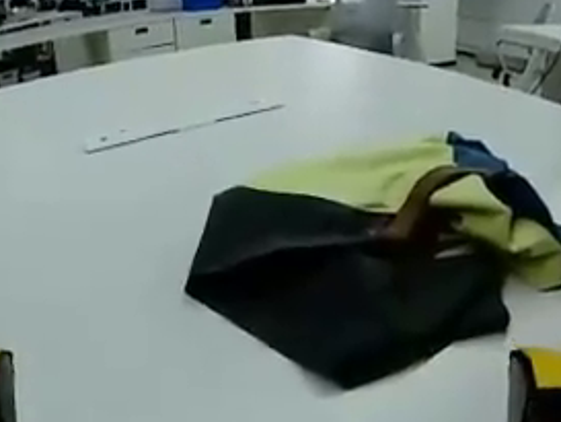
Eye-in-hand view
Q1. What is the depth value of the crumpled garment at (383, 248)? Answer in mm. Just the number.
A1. 279

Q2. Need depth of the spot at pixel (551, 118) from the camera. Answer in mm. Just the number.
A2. 596

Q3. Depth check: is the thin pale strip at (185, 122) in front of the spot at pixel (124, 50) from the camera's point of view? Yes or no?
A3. Yes

